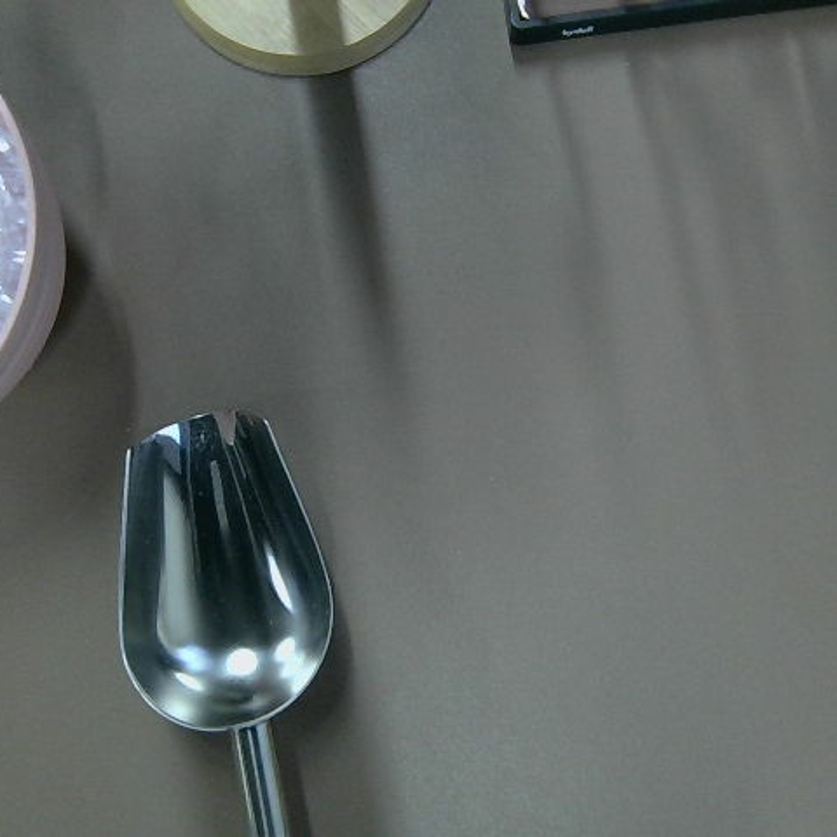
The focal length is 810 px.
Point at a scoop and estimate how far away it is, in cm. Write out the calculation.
Pixel: (225, 585)
Opposite edges: (119, 624), (333, 624)
Size in pixels = 333 − 119 = 214 px
True size ≈ 9.8 cm
Depth = focal length × true size / size in pixels = 810 × 9.8 / 214 = 37.1 cm
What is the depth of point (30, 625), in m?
0.403
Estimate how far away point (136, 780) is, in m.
0.396
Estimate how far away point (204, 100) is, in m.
0.417
